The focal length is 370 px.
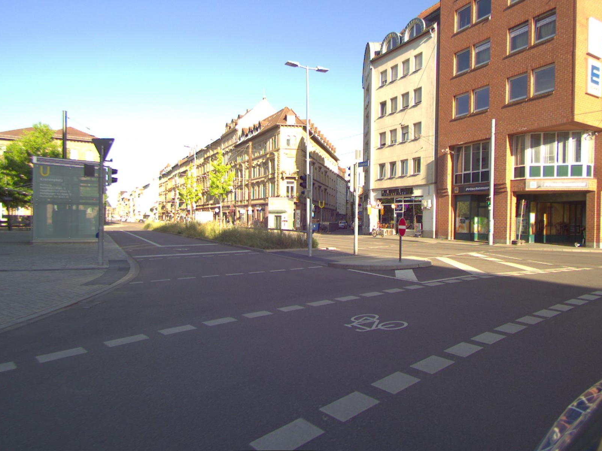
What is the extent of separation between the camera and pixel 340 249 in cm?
1936

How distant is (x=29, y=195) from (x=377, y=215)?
2897 cm

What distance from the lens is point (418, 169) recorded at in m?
34.1

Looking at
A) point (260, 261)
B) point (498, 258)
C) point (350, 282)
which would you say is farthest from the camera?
point (498, 258)

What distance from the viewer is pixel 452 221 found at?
100 feet

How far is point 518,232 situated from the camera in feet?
95.4

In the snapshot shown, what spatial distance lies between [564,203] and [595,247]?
742 centimetres

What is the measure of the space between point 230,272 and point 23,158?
77.7 feet

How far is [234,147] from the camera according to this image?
72.0 meters

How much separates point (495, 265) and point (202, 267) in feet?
31.9

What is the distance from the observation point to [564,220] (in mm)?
30616

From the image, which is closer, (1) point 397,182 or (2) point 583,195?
(2) point 583,195

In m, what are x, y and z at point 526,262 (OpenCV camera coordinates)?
(8.23, 1.30, 14.21)

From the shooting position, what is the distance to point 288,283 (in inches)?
368

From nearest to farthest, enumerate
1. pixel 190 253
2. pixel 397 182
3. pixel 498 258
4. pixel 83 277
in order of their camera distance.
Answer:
pixel 83 277 → pixel 498 258 → pixel 190 253 → pixel 397 182

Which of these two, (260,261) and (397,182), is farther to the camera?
(397,182)

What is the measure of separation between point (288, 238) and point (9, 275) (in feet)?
35.9

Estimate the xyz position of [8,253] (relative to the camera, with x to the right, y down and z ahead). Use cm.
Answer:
(-1290, 118, 1581)

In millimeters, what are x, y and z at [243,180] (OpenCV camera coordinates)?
(-10778, -8106, 69115)

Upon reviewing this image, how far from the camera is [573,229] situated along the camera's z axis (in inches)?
1229

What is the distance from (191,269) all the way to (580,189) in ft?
85.2

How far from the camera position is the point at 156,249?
1961 cm

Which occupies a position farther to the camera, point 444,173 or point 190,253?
point 444,173
